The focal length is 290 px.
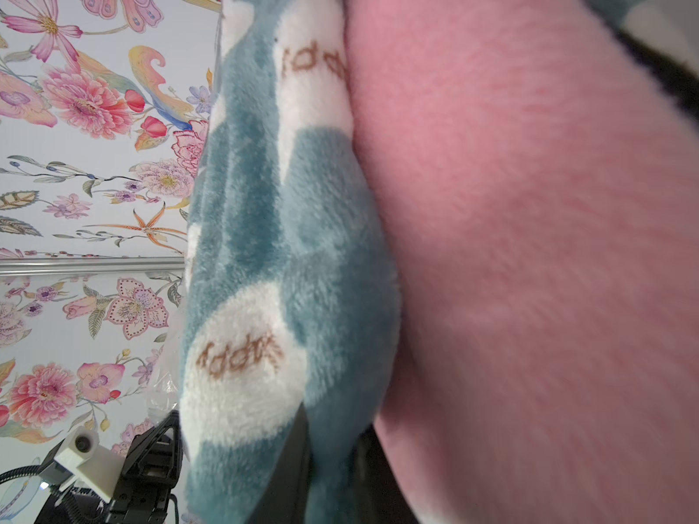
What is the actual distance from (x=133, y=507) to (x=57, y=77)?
21.20 inches

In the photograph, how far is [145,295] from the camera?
81.7cm

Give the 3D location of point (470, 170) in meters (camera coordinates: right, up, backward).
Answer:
(0.026, 0.019, -0.065)

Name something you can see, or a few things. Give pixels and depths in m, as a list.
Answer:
- teal blanket [283,227]: 0.103 m

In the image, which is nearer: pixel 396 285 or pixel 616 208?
pixel 616 208

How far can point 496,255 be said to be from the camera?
2.50 inches

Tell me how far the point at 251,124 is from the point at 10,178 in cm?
70.0

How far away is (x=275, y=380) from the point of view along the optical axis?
89mm

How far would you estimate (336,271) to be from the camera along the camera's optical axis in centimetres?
7.9

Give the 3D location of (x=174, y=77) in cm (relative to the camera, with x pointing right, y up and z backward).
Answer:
(-27.0, 26.4, -42.3)

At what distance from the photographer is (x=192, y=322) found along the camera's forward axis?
0.384 ft

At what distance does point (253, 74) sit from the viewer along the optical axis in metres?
0.111

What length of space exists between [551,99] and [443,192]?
25 millimetres

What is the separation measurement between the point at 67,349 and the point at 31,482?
25.4 centimetres

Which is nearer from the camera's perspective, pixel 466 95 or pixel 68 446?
pixel 466 95

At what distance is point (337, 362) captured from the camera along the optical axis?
0.076 meters

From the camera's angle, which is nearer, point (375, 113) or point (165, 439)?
point (375, 113)

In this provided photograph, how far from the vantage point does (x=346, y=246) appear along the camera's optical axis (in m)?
0.080
